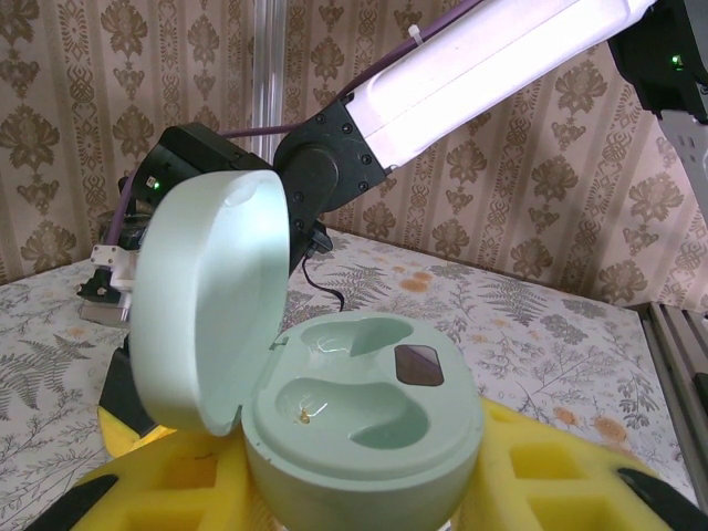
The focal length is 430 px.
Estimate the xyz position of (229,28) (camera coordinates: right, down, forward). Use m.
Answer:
(-0.217, -0.402, 0.722)

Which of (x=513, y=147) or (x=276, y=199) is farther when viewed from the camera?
(x=513, y=147)

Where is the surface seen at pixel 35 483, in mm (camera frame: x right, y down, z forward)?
(-209, 141, 277)

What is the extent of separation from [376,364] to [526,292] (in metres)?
0.620

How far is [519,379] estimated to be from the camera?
44.3cm

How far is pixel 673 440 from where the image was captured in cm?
38.5

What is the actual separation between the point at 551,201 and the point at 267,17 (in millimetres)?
591

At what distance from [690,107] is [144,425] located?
0.386 meters

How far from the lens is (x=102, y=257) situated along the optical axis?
0.309m

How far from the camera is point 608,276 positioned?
0.683m

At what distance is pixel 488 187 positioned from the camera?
0.720 meters

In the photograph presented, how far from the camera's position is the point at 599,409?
41.3 centimetres

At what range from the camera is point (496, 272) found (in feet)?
2.500

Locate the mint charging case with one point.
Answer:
(365, 444)

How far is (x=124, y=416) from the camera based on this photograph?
26.5cm

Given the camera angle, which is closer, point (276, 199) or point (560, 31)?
point (276, 199)

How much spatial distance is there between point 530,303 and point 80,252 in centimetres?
63.2

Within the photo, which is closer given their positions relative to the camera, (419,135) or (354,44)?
(419,135)
